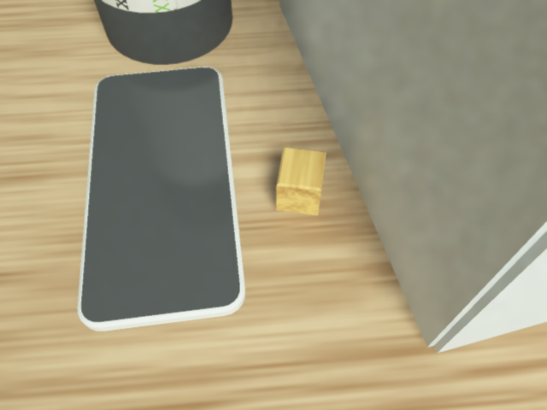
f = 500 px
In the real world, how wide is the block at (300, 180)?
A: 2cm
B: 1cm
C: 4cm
A
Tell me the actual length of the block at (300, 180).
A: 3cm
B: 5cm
A
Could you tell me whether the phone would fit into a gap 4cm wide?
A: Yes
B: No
B
